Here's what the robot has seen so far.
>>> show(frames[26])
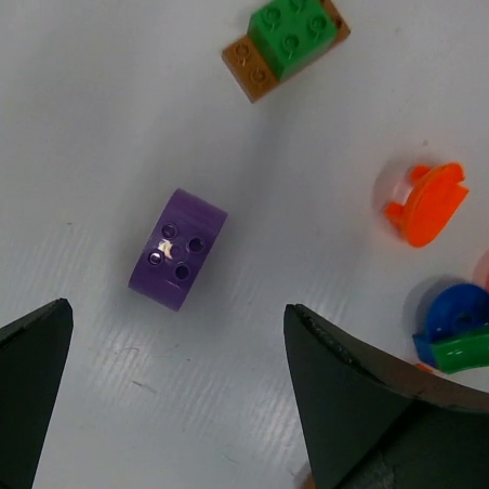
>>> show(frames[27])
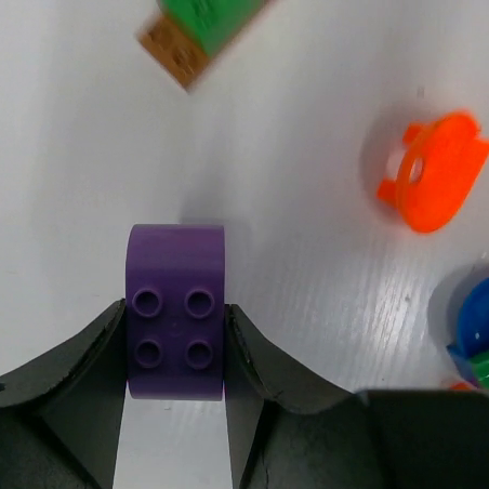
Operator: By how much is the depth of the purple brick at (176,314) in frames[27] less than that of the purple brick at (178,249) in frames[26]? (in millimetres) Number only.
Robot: 90
